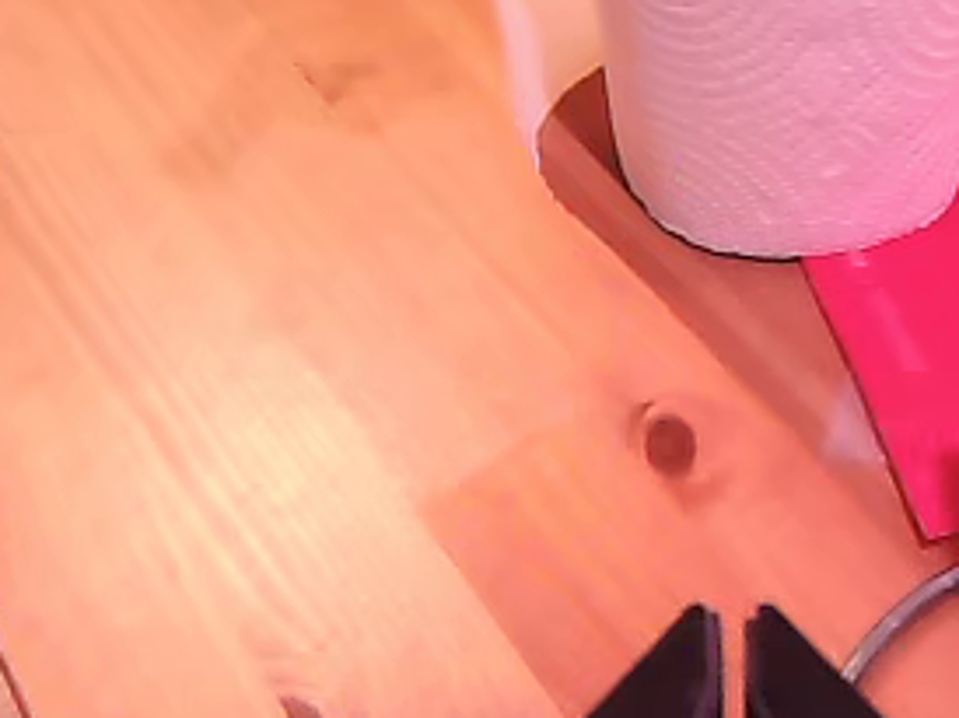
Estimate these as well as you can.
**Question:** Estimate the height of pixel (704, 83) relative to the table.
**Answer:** about 5.4 centimeters

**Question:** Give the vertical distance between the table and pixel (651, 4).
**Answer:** about 7.2 centimeters

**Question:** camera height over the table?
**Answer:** about 28.3 centimeters

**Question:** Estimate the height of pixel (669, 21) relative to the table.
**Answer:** about 7.0 centimeters

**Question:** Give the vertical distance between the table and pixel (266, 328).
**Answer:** about 0.0 centimeters

